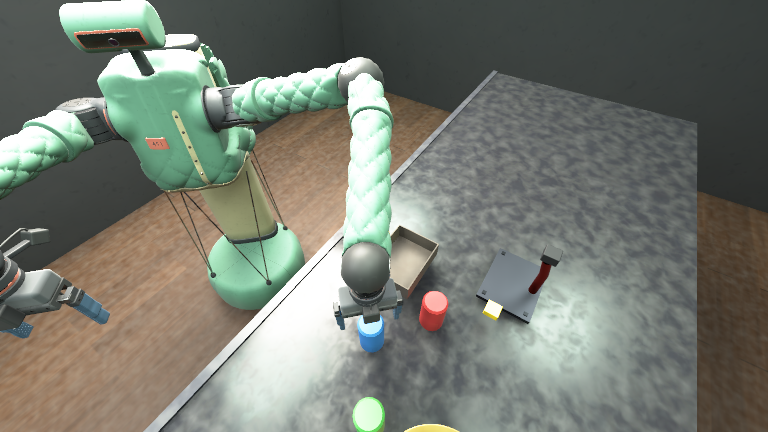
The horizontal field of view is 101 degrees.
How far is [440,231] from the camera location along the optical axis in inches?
39.71

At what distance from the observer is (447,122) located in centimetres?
141.3

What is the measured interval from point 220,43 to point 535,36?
236.0 centimetres

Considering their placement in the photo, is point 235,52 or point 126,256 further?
point 235,52

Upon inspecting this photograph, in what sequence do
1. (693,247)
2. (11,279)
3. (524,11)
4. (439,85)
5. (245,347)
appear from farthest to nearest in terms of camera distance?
(439,85) → (524,11) → (693,247) → (245,347) → (11,279)

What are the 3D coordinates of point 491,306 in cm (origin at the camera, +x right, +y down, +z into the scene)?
(26.0, 21.9, 76.8)

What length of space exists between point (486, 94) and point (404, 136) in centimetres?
139.0

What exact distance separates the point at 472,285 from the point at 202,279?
5.680 ft

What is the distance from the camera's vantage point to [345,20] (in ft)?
10.595

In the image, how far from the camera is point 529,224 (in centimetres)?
102.8

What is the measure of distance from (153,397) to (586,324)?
1.858 metres

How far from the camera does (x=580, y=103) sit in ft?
5.049

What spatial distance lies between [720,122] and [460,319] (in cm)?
260.9

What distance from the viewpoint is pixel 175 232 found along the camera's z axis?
86.05 inches

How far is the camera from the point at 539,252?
3.131 feet

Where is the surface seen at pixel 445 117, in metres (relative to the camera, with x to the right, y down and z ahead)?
(0.613, -0.981, 3.162)

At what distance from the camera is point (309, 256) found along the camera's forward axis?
205.3 cm

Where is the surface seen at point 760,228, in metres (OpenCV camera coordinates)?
(2.617, 0.087, 2.206)

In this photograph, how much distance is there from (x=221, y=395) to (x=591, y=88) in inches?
115.44

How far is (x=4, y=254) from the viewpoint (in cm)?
45.9

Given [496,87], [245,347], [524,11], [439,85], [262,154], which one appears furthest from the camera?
[439,85]

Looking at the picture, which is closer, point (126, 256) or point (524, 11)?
point (126, 256)

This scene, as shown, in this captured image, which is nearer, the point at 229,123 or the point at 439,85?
the point at 229,123
